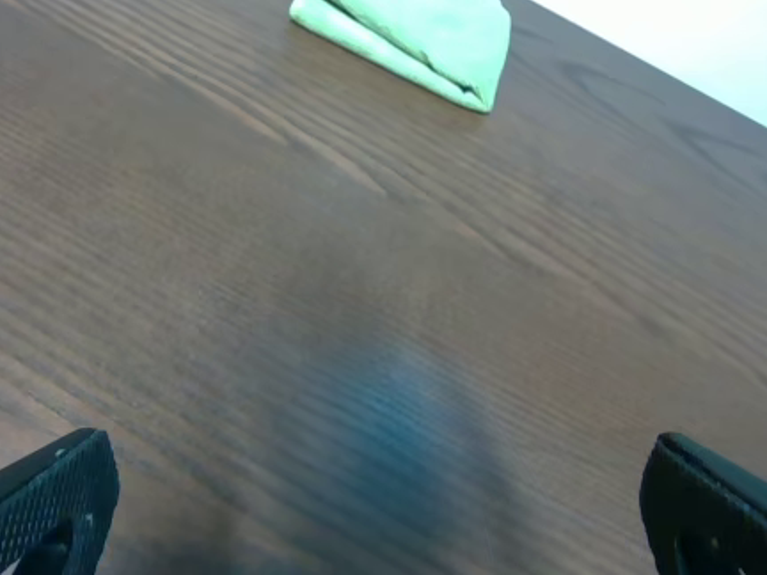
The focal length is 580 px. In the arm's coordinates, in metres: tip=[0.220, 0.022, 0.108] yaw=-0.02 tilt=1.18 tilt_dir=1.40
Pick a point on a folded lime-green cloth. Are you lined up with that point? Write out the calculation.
Folded lime-green cloth: at (414, 16)
Spot straight below the gripper: below the image
Gap right in the image ≈ 0.063 m
Gap up in the image ≈ 0.360 m
Image right, in the arm's axes = (cos(yaw), sin(yaw)) = (cos(-0.02), sin(-0.02)) = (1.000, -0.020)
Image up, in the arm's axes = (-sin(yaw), cos(yaw)) = (0.020, 1.000)
Move = gap right * image right + gap up * image up = 0.063 * (1.000, -0.020) + 0.360 * (0.020, 1.000) = (0.070, 0.359) m
New position = tip + move = (0.220, 0.022) + (0.070, 0.359) = (0.290, 0.381) m
Length of the move = sqrt(0.070^2 + 0.359^2) = 0.366 m
Lined up (within 0.02 m)? 0.366 >= 0.02, so no
